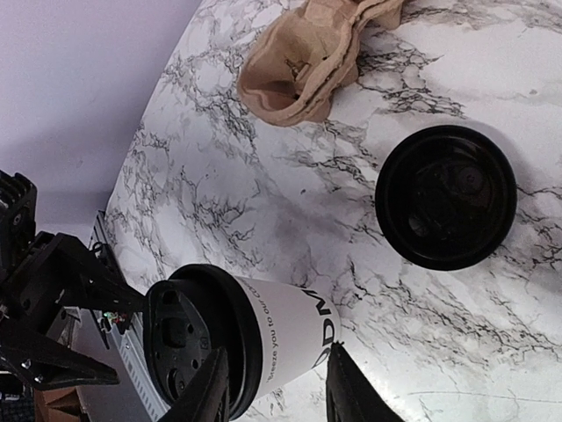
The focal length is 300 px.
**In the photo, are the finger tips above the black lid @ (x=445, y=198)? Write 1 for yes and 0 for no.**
0

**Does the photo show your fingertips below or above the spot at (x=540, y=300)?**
Below

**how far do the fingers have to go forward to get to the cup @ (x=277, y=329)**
4.0 centimeters

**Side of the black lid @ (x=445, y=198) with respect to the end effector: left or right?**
Right

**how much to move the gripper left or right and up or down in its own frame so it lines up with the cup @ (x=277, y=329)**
0.1 centimeters to the right / 2.8 centimeters down

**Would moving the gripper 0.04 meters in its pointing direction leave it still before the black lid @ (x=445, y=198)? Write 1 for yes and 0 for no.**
1

